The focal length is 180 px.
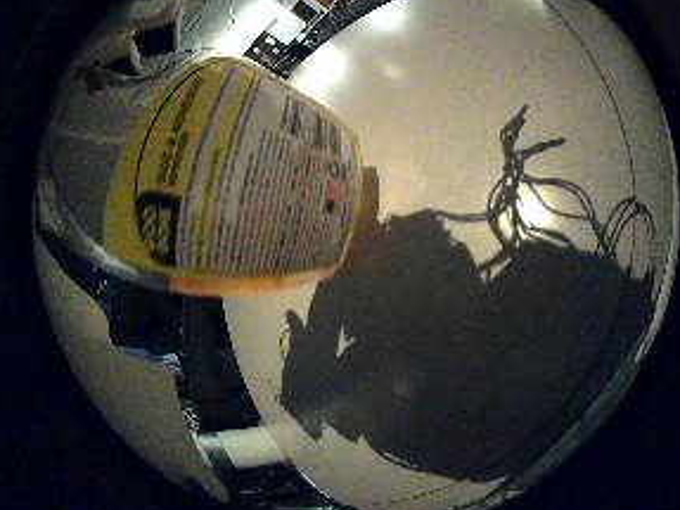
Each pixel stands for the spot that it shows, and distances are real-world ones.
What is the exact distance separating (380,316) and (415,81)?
184 millimetres

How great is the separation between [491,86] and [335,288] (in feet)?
0.59

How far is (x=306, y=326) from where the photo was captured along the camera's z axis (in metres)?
0.15

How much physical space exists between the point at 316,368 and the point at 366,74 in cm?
31.7

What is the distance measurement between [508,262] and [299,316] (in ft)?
0.52

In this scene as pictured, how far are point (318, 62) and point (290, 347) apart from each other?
61.3 cm

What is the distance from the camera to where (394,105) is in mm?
109

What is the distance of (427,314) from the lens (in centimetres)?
8.5

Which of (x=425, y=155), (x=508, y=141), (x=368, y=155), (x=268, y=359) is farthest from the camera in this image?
(x=268, y=359)

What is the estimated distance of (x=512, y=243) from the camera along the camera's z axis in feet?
0.18

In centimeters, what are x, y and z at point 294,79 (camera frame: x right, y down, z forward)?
(-17.7, -58.8, 41.1)

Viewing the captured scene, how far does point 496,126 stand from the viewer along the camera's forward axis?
5.5cm

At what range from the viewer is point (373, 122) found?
0.408 feet

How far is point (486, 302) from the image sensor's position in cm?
6.4

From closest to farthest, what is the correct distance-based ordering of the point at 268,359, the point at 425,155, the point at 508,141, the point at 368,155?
1. the point at 508,141
2. the point at 425,155
3. the point at 368,155
4. the point at 268,359

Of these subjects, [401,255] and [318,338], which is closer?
[401,255]

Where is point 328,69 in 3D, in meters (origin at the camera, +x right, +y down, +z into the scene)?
(-0.034, -0.364, 0.231)

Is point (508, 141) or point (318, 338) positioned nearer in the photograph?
point (508, 141)

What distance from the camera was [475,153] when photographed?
0.218 feet

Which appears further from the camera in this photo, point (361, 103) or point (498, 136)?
point (361, 103)

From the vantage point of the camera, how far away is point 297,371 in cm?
15.8

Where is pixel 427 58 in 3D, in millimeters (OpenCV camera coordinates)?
(79, -174, 82)

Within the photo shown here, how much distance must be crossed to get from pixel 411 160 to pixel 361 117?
0.09 meters
